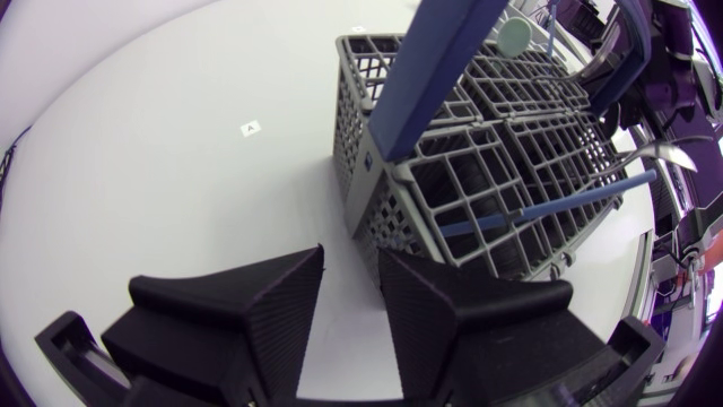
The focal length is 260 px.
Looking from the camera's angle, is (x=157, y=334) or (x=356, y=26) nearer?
(x=157, y=334)

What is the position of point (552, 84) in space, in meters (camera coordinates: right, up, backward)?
(0.170, 0.084, -0.153)

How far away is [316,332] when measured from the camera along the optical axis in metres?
0.163

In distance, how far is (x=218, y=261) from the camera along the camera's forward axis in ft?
0.575

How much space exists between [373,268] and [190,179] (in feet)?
0.581

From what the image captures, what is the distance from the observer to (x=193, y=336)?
3.5cm

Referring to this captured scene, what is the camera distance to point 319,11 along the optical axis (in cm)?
35.8

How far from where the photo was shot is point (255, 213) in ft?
0.650

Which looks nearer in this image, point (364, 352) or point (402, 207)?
point (402, 207)

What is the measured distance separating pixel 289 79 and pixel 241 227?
175 mm

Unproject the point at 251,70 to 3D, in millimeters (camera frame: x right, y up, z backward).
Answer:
(-120, 138, -272)

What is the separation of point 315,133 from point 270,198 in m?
0.077

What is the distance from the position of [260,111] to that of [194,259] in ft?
0.516

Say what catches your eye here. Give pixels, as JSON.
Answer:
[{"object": "basket", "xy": [453, 180]}]

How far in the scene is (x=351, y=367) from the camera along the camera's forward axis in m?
0.153

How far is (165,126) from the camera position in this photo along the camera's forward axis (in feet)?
0.731

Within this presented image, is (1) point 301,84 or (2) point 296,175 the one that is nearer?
(2) point 296,175

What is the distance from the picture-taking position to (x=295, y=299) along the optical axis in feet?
0.237
